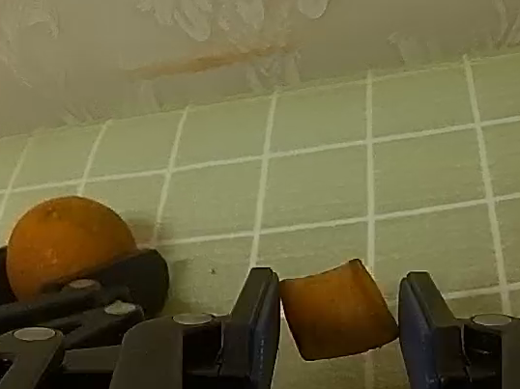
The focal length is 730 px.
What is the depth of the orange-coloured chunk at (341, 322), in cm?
13.9
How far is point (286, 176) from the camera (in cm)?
25.1
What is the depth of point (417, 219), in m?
0.221
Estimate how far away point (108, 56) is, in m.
0.312
